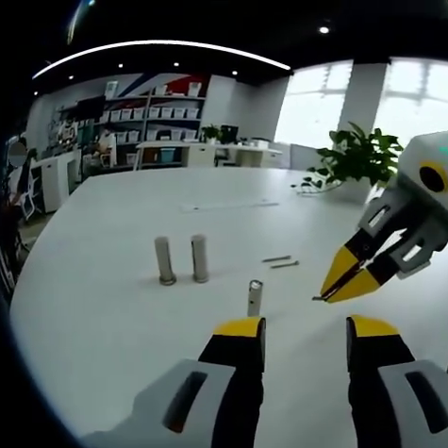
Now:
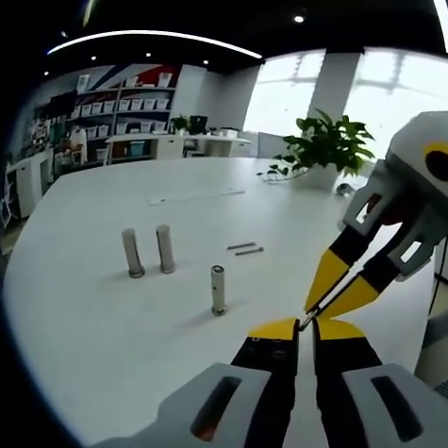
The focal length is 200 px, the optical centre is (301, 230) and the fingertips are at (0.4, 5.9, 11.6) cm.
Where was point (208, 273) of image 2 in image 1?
[246, 287]
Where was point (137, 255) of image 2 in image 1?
[169, 263]
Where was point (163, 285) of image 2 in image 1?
[196, 293]
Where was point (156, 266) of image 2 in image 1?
[188, 275]
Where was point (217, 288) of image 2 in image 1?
[255, 302]
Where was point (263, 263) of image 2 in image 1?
[299, 277]
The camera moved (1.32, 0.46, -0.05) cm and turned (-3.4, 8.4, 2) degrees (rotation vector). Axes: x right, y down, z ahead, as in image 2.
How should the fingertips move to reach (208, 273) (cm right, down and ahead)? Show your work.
In image 1: (246, 287)
Lens distortion: too large to triangulate
Depth by eye: about 25.6 cm
Right of the camera: about -13.0 cm
Down from the camera: about 5.9 cm
From the fingertips = (right, down, depth) - fingertips = (-13.0, 5.9, 25.6) - (0.4, 5.9, 11.6) = (-13.4, 0.0, 14.0) cm
Between the fingers? no
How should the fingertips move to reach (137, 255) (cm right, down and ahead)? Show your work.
In image 1: (169, 263)
Lens distortion: too large to triangulate
Depth by eye: about 19.2 cm
Right of the camera: about -21.2 cm
Down from the camera: about 3.1 cm
From the fingertips = (right, down, depth) - fingertips = (-21.2, 3.1, 19.2) - (0.4, 5.9, 11.6) = (-21.6, -2.8, 7.6) cm
Between the fingers? no
